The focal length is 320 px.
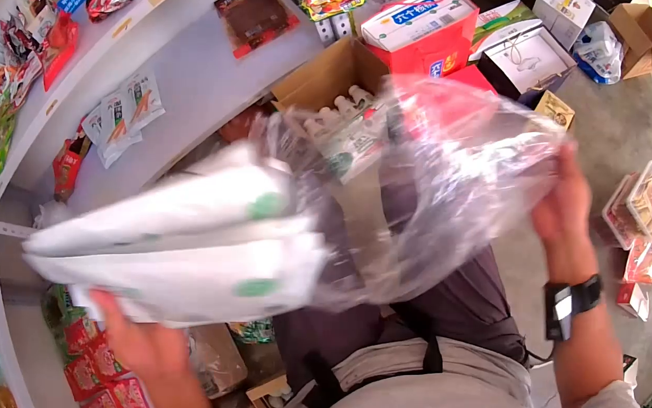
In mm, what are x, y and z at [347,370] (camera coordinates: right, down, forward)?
(30, 235, 413)

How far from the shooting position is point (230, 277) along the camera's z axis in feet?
0.704

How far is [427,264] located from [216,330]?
2.273 ft

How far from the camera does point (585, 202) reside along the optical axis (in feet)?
0.975

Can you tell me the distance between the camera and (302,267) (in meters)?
0.227

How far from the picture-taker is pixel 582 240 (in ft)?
0.941

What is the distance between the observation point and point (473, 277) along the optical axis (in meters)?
0.414

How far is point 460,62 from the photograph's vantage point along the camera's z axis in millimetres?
789

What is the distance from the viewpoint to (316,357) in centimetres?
43.7

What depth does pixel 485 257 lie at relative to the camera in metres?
0.417

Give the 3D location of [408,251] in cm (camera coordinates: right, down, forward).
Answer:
(11.0, 6.3, 42.2)

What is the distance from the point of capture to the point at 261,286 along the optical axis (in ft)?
0.724

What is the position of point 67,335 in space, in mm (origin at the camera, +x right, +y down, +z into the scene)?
(-817, 399, 701)
